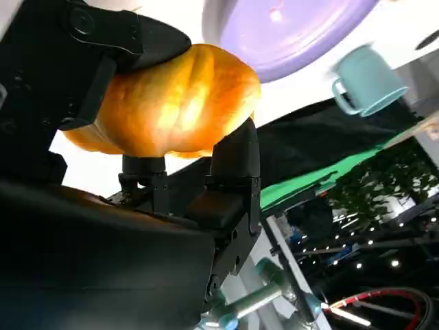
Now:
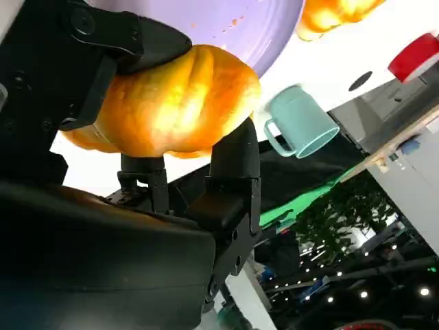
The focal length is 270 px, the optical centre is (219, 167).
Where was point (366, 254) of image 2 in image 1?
[401, 224]
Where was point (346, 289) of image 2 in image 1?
[377, 257]
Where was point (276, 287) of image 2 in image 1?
[304, 250]
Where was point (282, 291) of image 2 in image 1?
[310, 255]
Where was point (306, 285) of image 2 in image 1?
[335, 251]
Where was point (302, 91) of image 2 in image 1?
[373, 50]
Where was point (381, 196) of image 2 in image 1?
[426, 166]
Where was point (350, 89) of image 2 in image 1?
[417, 48]
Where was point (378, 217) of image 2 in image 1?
[420, 187]
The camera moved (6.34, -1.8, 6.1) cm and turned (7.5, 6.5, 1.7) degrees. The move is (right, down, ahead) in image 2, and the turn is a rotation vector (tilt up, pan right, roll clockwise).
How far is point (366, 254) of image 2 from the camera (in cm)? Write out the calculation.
Match in image 1: (401, 224)
Lens distortion: small
With the camera's turn undone = (401, 224) rotated by (-7.5, -6.5, -1.7) degrees = (367, 252)
Disparity in y = 252 - 254 = -2 px, too small to triangulate
Depth ≈ 469.9 cm
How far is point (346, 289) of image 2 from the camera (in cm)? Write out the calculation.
Match in image 1: (377, 257)
Lens distortion: small
With the camera's turn undone = (377, 257) rotated by (-7.5, -6.5, -1.7) degrees = (348, 287)
Disparity in x = 348 - 346 = 2 px, too small to triangulate
Depth ≈ 470.5 cm
